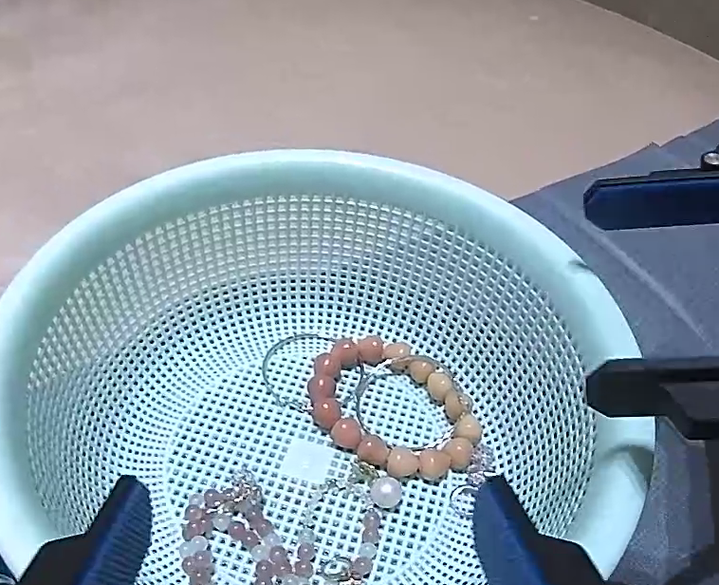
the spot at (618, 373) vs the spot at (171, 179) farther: The spot at (171, 179)
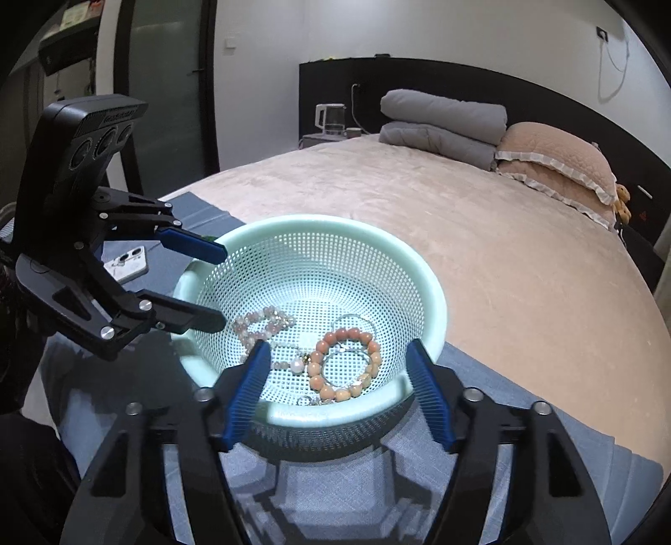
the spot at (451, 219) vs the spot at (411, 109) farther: The spot at (411, 109)
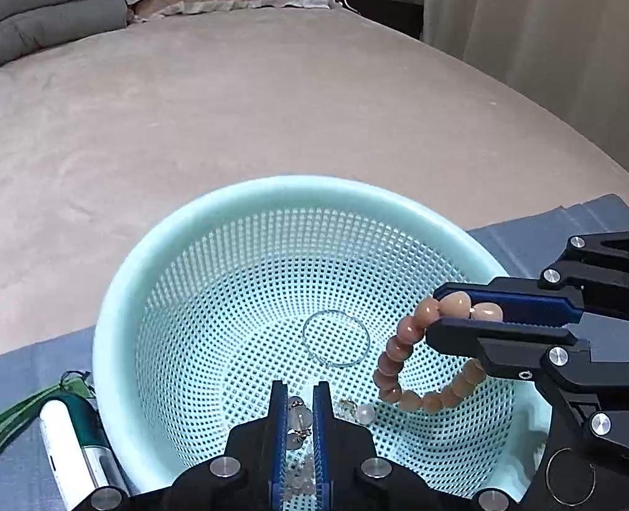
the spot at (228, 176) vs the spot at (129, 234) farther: The spot at (228, 176)
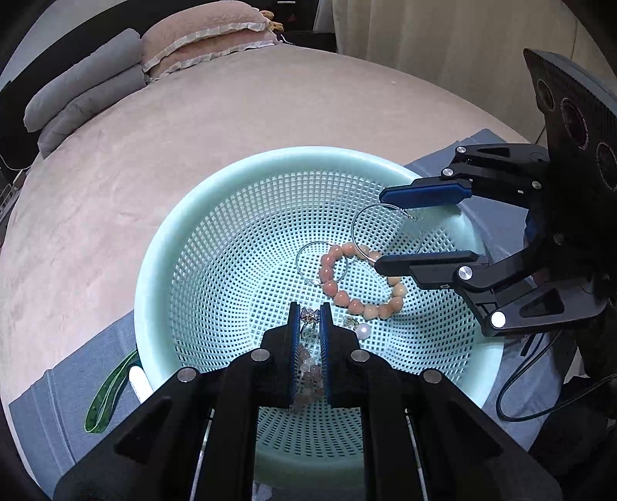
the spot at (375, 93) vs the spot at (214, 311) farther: The spot at (375, 93)
